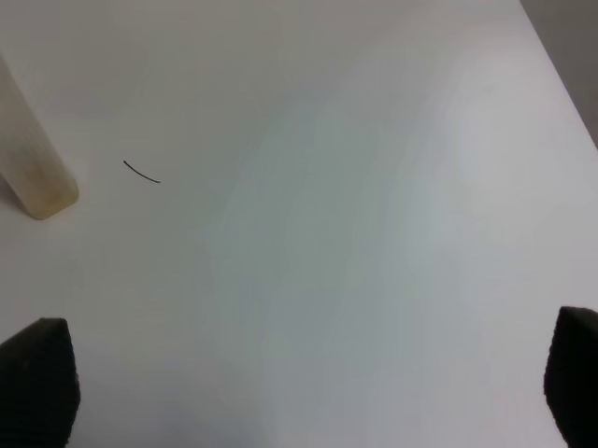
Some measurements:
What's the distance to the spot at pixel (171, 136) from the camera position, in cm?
47.9
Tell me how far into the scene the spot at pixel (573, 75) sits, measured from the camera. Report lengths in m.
0.752
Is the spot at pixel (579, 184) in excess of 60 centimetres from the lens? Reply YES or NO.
NO
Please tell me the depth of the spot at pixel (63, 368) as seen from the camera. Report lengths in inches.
3.9
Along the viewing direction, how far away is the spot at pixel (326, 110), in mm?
506
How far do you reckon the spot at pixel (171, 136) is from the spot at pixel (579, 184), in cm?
33.9
